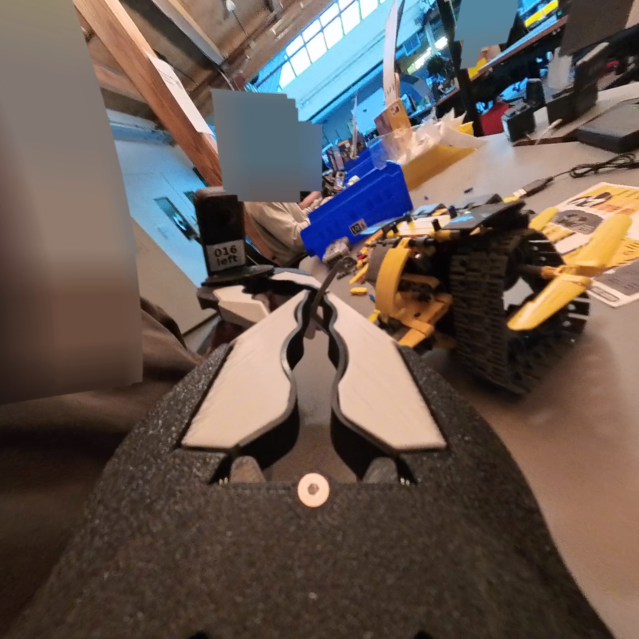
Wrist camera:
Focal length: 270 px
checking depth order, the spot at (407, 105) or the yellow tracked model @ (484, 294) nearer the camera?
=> the yellow tracked model @ (484, 294)
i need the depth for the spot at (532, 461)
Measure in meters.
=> around 0.164 m
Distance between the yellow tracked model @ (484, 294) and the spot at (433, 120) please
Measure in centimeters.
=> around 89.1 cm
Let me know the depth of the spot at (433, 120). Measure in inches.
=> around 31.7 in
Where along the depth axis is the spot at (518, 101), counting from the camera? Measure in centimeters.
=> around 341.9 cm
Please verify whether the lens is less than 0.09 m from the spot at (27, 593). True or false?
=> false
